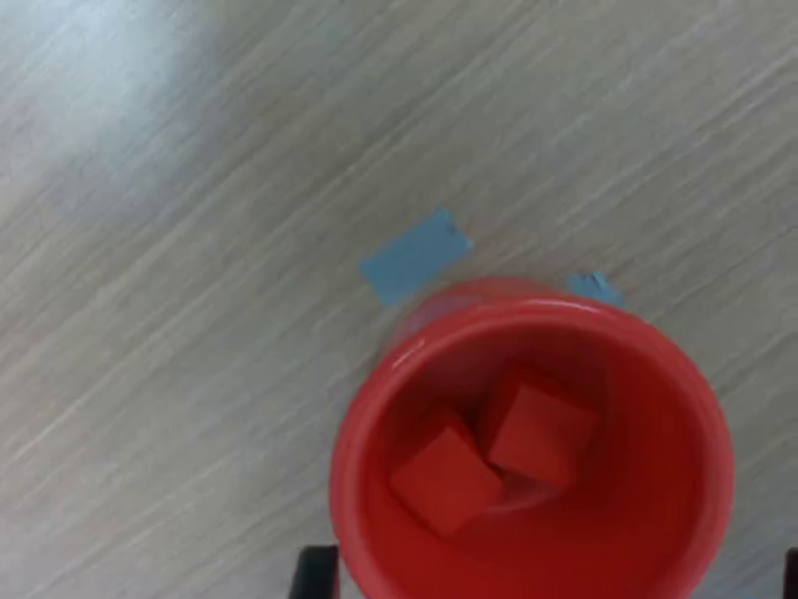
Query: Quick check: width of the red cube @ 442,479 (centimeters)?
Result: 2.7 cm or so.
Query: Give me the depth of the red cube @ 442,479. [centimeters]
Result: Depth: 22.6 cm.
